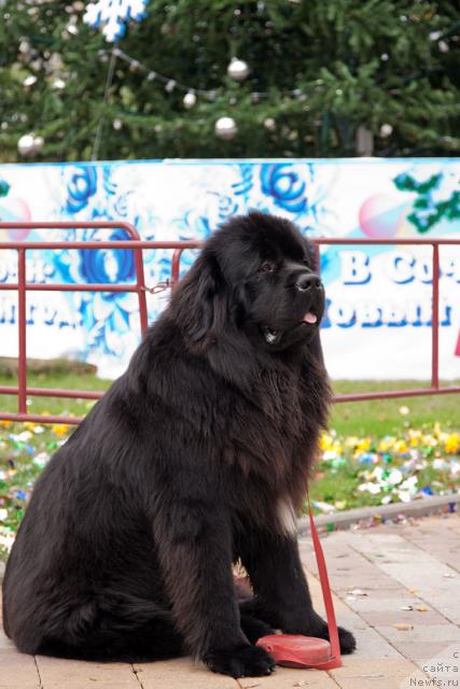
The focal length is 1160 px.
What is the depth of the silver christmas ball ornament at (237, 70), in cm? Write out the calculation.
Opposite edges: (229, 64), (247, 75)
Physical span ≈ 29.9 cm
Span in the image = sqrt((247 - 229)^2 + (75 - 64)^2) = 21 px
Distance from the camera = focal length * physical span / span in the image = 1160 * 29.9 / 21 = 1651.6 cm
